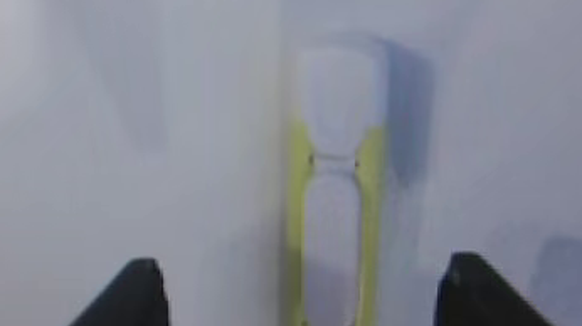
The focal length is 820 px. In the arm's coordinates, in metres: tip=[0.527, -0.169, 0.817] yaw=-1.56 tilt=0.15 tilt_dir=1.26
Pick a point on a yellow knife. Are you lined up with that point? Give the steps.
Yellow knife: at (330, 293)
Spot straight below the gripper: (304, 245)
Offset right in the picture: about 0.005 m
Offset up in the picture: about -0.008 m
Picture right, in the arm's axes = (cos(yaw), sin(yaw)) = (cos(-1.56), sin(-1.56)) = (0.011, -1.000)
Picture up, in the arm's axes = (-sin(yaw), cos(yaw)) = (1.000, 0.011)
Move = offset right * picture right + offset up * picture up = 0.005 * (0.011, -1.000) + (-0.008) * (1.000, 0.011) = (-0.008, -0.005) m
Goal = tip + move = (0.527, -0.169) + (-0.008, -0.005) = (0.519, -0.174) m
Distance to move = sqrt((-0.008)^2 + (-0.005)^2) = 0.009 m
Lined up (within 0.02 m)? 0.009 < 0.02, so yes
